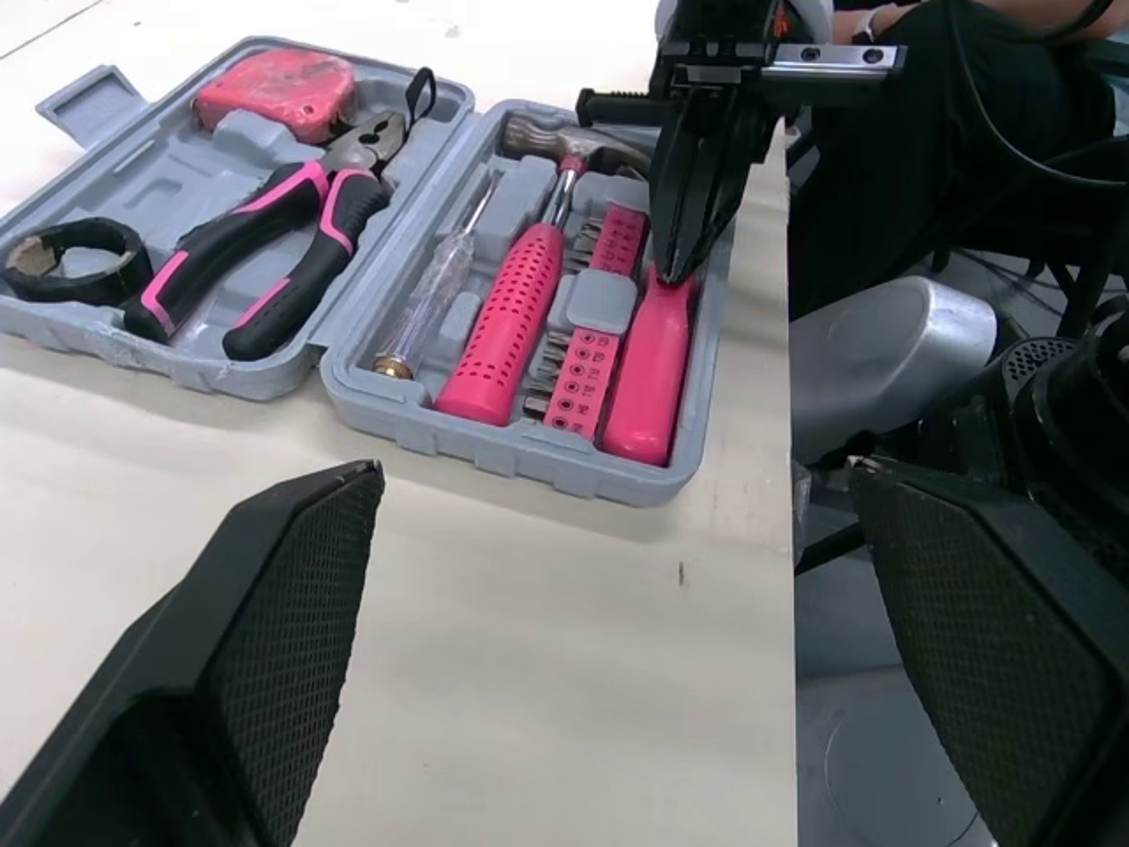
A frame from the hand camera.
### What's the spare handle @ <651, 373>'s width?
Close to 2.1 centimeters.

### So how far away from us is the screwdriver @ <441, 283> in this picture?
The camera is 24.9 centimeters from the screwdriver @ <441, 283>.

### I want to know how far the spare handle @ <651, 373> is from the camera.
It's 22.7 centimeters away.

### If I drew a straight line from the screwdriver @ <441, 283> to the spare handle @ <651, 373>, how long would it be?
Roughly 8.4 centimeters in a straight line.

